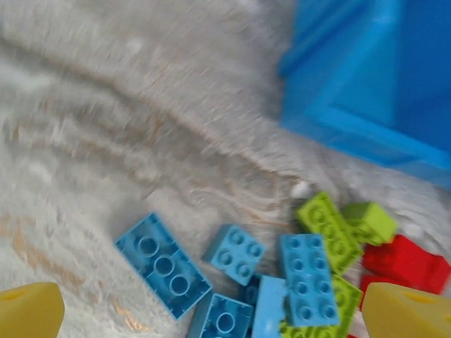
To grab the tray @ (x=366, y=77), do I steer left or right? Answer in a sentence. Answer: In the photo, the tray @ (x=366, y=77) is found to the right of the gripper.
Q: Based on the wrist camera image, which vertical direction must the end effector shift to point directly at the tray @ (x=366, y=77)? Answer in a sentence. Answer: As shown by the wrist cam, the gripper reaches the tray @ (x=366, y=77) in aim by moving up.
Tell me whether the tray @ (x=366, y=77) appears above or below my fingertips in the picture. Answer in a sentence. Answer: The tray @ (x=366, y=77) appears above the fingertips in the picture.
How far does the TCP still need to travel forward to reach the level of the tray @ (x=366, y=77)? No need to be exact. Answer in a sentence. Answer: The fingertips would draw even with the tray @ (x=366, y=77) after a forward move of 0.25 m.
